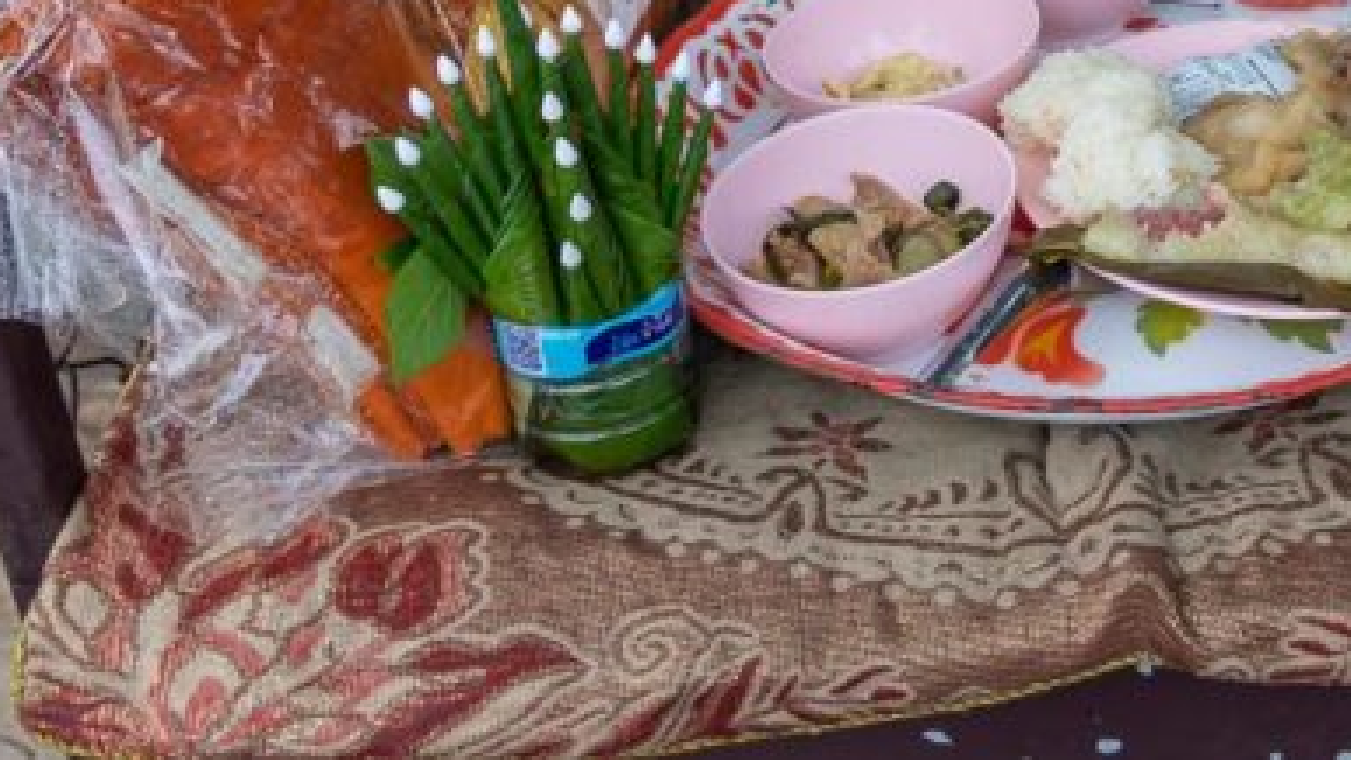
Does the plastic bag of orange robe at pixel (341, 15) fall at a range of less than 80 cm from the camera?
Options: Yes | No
No
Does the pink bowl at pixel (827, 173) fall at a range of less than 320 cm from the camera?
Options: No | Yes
Yes
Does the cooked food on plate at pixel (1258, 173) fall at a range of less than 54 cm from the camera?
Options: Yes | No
No
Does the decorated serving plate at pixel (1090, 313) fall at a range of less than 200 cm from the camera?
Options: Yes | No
Yes
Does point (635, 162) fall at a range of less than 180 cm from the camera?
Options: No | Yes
Yes
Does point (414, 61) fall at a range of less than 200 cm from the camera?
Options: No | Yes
Yes
